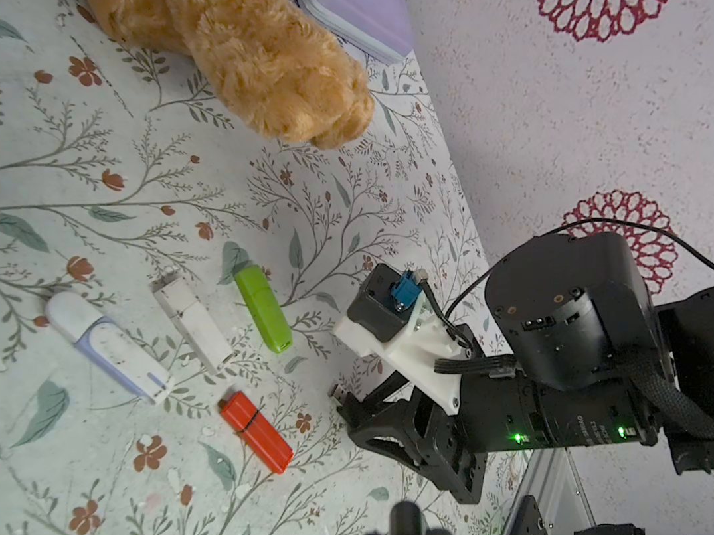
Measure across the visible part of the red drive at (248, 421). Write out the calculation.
Real size ≈ 6.0 cm
Opposite edges: (224, 395), (288, 466)
Apparent size = √((288 - 224)² + (466 - 395)²) = 96 px
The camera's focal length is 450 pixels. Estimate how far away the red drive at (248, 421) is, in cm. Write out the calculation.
Distance = focal length · real size / apparent size = 450 · 6.0 / 96 = 28.1 cm
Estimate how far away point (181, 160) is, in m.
0.296
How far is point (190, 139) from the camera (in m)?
0.307
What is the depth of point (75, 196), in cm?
23.8
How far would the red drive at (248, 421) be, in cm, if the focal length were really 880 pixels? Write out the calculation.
Distance = focal length · real size / apparent size = 880 · 6.0 / 96 = 55.0 cm
